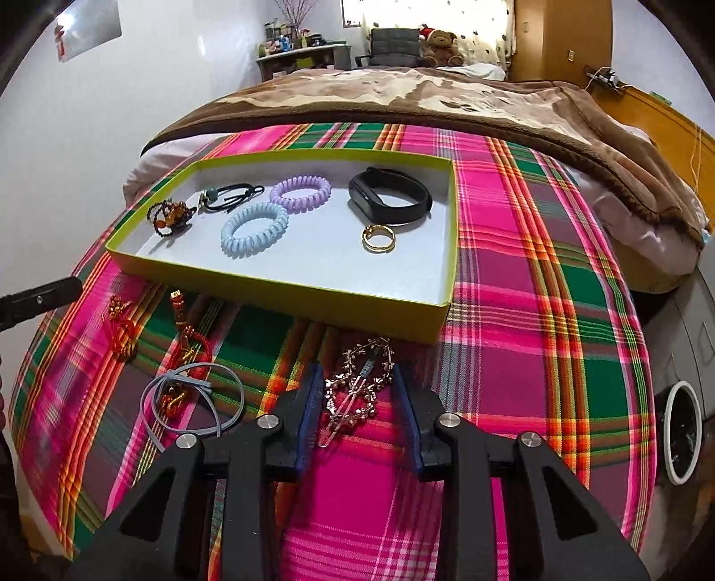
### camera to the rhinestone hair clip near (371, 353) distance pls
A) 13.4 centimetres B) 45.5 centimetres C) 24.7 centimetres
A) 13.4 centimetres

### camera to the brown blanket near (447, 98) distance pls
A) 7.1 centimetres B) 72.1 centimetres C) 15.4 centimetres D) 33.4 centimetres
B) 72.1 centimetres

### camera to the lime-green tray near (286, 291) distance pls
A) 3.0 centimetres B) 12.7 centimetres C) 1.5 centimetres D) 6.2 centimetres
B) 12.7 centimetres

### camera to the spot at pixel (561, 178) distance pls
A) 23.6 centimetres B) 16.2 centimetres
A) 23.6 centimetres

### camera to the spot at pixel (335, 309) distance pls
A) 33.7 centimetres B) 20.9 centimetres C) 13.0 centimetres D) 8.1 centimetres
C) 13.0 centimetres

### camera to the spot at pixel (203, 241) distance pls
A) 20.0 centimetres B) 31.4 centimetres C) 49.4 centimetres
A) 20.0 centimetres

